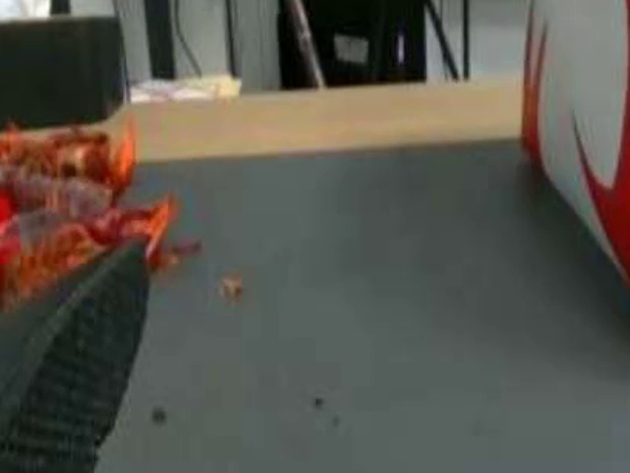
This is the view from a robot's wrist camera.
How far apart are the spot at column 268, row 14 and the spot at column 509, row 433 in real space, point to point (cm)?

247.8

which one closer to camera, the spot at column 76, row 117 or the spot at column 370, row 466?

spot at column 370, row 466

quick check: the spot at column 342, row 214 or the spot at column 465, row 247 closer to cam?

spot at column 465, row 247

